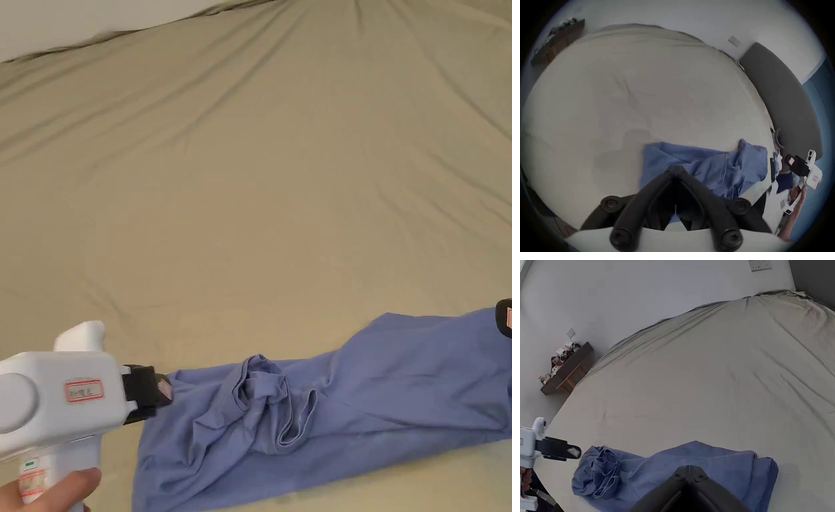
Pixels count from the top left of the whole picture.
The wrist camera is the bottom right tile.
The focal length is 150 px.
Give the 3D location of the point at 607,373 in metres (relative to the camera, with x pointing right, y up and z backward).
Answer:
(-0.469, 0.089, -0.937)

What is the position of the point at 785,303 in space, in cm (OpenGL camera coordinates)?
(61.3, 51.3, -65.8)

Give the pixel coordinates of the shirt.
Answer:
(710, 465)

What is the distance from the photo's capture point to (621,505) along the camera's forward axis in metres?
0.213

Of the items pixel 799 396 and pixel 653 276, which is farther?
pixel 653 276

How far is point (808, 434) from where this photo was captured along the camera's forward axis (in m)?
0.190

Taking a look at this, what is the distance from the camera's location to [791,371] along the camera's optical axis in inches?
12.20

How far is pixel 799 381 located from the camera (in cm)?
27.6

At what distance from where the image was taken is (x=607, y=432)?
46.0 cm

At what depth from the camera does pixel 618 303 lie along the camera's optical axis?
133.1 cm

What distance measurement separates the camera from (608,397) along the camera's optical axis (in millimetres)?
651

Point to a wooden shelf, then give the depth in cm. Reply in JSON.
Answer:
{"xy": [567, 373], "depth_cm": 141.0}

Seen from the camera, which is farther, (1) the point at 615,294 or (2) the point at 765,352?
(1) the point at 615,294

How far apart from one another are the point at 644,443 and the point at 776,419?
305 mm

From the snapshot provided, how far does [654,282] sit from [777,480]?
59.00 inches

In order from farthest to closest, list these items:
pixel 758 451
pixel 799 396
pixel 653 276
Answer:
pixel 653 276 → pixel 799 396 → pixel 758 451

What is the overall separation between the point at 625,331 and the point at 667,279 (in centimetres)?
72.4

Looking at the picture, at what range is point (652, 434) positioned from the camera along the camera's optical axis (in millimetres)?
360

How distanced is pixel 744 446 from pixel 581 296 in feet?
6.471
